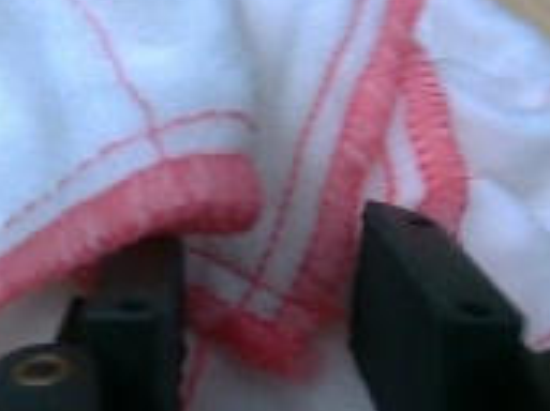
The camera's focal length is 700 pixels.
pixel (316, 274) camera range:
102 millimetres.
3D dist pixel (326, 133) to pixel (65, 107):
53 millimetres.
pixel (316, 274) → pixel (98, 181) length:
41 millimetres.
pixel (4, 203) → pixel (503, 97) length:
97 millimetres.
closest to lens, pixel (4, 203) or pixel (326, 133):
Pixel (4, 203).
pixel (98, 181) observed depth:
71 millimetres.
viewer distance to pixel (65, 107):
80 millimetres.
